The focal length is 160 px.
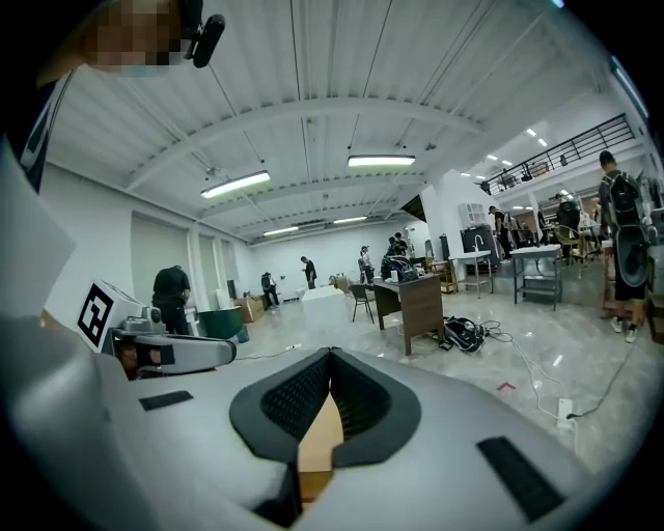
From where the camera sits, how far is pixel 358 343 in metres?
1.866

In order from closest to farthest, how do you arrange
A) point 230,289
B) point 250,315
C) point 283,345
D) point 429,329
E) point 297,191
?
point 429,329, point 283,345, point 297,191, point 250,315, point 230,289

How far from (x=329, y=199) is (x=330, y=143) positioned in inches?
77.86

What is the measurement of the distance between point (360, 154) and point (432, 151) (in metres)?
1.490

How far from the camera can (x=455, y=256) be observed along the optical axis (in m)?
2.652

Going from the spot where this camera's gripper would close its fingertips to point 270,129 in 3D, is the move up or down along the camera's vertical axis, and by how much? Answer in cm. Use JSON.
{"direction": "up", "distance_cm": 182.1}

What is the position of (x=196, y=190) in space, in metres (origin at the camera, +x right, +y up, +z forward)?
(-2.444, 1.432, 2.106)

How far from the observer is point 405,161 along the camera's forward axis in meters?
2.183

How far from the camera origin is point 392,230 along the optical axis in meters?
4.930

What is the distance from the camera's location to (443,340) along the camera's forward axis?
4.483 feet

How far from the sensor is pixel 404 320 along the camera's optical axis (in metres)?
1.355

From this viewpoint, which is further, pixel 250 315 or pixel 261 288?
pixel 261 288

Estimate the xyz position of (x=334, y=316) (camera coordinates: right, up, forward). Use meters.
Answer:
(0.041, -0.804, 2.583)

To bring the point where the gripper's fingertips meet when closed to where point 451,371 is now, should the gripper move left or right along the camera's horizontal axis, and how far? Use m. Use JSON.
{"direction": "right", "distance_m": 0.981}

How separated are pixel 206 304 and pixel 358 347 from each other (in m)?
3.319

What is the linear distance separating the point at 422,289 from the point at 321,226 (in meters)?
3.841

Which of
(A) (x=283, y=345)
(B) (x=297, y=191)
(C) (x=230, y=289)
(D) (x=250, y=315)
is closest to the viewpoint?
(A) (x=283, y=345)

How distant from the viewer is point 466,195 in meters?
3.131

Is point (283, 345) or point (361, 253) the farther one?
point (361, 253)

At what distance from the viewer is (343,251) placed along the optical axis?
188.64 inches

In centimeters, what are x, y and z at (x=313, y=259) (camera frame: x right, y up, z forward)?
(-56.2, 29.8, 474.4)

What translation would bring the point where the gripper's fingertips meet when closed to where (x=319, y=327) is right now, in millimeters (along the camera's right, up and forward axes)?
(-218, -938, 2475)

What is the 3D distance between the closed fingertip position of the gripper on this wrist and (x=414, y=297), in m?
1.482

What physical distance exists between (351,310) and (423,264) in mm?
2403

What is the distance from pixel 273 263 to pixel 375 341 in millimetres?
3860

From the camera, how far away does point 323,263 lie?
15.619 feet

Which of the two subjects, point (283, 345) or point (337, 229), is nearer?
point (283, 345)
